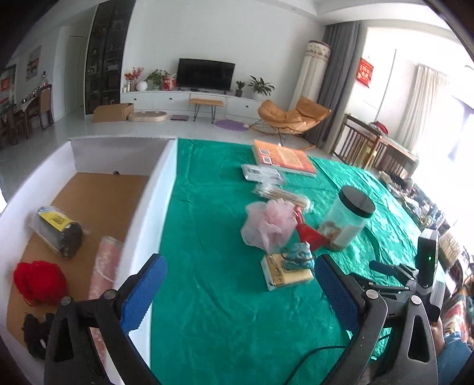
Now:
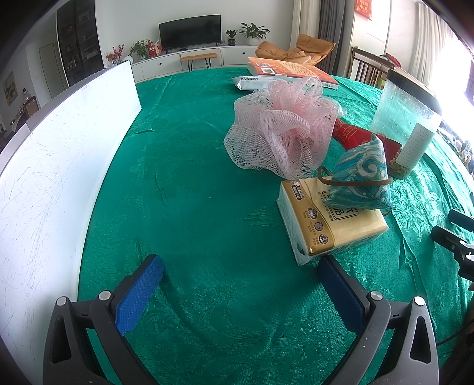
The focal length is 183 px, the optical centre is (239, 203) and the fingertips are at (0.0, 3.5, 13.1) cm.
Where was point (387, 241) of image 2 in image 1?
[315, 284]
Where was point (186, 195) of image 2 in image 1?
[218, 252]
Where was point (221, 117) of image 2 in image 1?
[234, 203]
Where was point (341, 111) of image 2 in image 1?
[308, 206]
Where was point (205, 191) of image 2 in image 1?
[226, 252]
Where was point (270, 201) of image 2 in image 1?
[257, 261]
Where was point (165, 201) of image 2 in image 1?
[206, 253]
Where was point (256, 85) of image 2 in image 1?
[257, 178]
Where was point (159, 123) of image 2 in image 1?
[194, 197]
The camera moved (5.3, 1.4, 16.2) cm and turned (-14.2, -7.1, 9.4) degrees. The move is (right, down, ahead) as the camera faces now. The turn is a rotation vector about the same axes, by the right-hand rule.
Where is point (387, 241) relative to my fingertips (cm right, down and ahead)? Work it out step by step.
Same point in image 1: (315, 284)
Lens distortion: too large to triangulate
Depth ≈ 11.8 cm
Right of the camera ≈ 12.9 cm
Down from the camera ≈ 3.3 cm
Offset = (right, down, depth) − fingertips = (12.9, 3.3, 11.8) − (0.0, 3.5, 13.1) = (12.9, -0.2, -1.3) cm
Would the fingertips close on that exact spot? no
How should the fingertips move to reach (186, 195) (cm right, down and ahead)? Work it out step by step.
Same point in image 1: (218, 252)
Lens distortion: small
With the camera's turn undone = (218, 252) rotated by (14.2, 7.1, -9.4) degrees = (245, 206)
Disparity in x = 245 − 186 = 59 px
Pixels from centre = 245 − 239 = 6 px
Depth = (focal length × move right − pixels from centre × move ahead) / disparity = (183 × 5.3 − 6 × 16.2) / 59 = (969.9 − 97.2) / 59 = 872.7 / 59 = 14.8 cm
Right of the camera = (x − centre x) × depth / focal length = (186 − 239) × 14.8 / 183 = -4.3 cm
Down from the camera = (y − centre y) × depth / focal length = (195 − 203) × 14.8 / 183 = -0.6 cm
Offset = (right, down, depth) − fingertips = (-4.3, -0.6, 14.8) − (0.0, 3.5, 13.1) = (-4.3, -4.1, 1.7) cm
Would the fingertips close on that exact spot? no
